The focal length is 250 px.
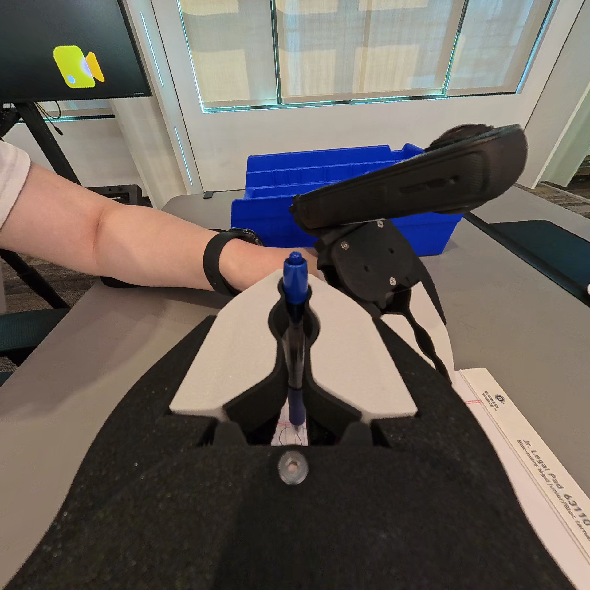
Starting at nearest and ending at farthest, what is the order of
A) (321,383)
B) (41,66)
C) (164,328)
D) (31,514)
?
(321,383)
(31,514)
(164,328)
(41,66)

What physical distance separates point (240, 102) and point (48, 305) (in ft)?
7.27

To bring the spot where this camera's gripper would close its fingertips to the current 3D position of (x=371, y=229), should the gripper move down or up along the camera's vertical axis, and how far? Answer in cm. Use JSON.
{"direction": "up", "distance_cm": 3.5}

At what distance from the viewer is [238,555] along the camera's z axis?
0.04 meters

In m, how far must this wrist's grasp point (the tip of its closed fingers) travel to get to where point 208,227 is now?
0.37

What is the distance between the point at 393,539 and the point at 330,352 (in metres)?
0.04

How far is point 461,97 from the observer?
7.611ft

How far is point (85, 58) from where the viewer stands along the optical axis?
1065 millimetres

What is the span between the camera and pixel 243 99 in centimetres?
226.1

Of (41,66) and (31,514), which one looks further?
(41,66)

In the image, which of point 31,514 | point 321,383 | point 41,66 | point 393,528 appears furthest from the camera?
point 41,66

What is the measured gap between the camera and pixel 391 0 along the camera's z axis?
6.387 ft

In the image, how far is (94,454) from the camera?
0.05m

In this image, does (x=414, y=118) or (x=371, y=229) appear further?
(x=414, y=118)

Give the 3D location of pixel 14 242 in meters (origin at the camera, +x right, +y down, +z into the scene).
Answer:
(-0.290, -0.054, 0.256)

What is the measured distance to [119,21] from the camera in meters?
1.01

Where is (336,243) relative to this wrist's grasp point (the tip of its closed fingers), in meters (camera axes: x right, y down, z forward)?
(0.027, -0.022, 0.011)

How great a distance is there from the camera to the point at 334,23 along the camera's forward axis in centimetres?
200.3

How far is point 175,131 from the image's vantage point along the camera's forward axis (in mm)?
2045

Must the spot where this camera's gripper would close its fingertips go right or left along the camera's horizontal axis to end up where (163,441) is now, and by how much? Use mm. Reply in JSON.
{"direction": "left", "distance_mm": 29}

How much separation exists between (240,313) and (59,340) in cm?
28.4

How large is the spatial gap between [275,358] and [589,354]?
0.975 ft

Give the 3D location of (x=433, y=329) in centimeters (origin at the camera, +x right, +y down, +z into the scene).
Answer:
(10.1, 2.5, 18.0)

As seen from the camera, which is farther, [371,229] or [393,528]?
[371,229]

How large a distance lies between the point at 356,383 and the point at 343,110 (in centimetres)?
289.4

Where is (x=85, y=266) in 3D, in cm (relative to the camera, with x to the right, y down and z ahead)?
(-24.9, -3.4, 29.4)

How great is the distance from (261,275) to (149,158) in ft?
8.98
